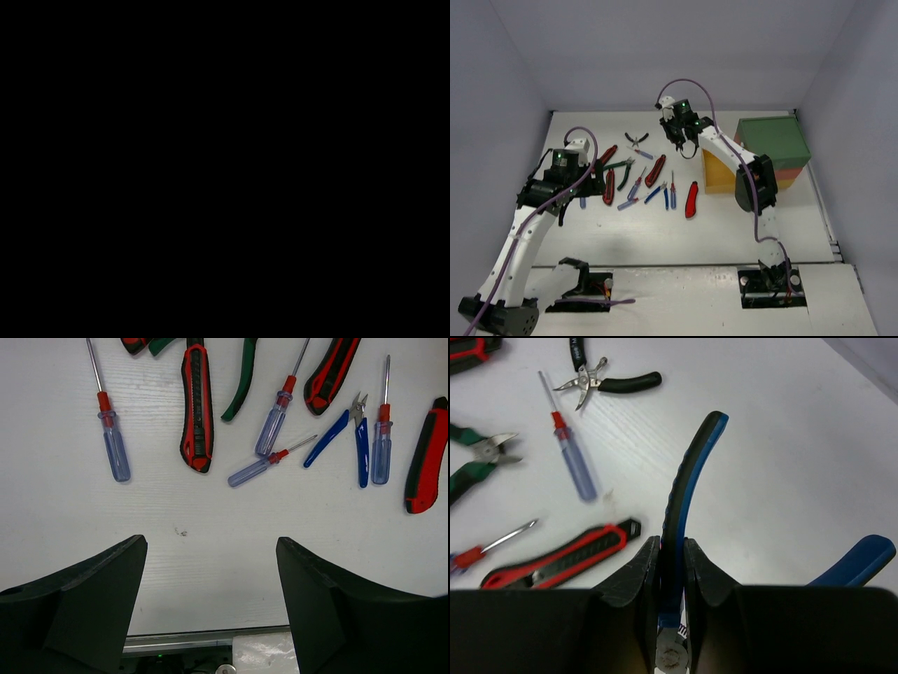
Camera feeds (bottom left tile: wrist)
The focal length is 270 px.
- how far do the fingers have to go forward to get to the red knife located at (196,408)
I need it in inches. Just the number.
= 8.3
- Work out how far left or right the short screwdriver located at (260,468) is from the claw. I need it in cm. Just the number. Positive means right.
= 5.4
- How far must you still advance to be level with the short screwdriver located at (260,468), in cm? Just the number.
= 17.5
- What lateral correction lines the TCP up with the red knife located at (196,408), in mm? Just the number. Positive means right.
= -25
